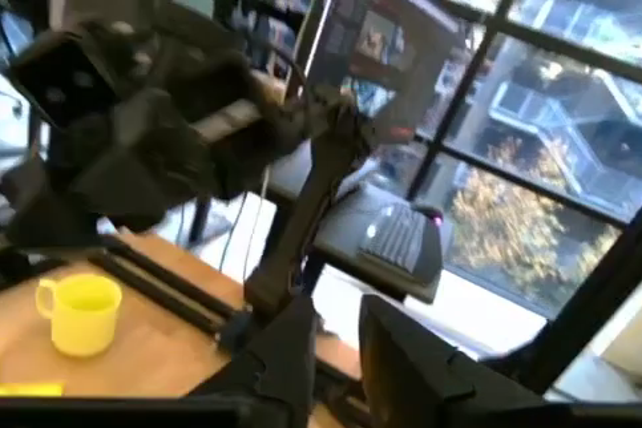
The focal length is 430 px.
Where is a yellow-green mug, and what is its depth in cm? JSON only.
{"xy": [80, 313], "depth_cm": 57.6}
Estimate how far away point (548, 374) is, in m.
0.518
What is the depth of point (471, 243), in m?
3.221
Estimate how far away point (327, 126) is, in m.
0.511
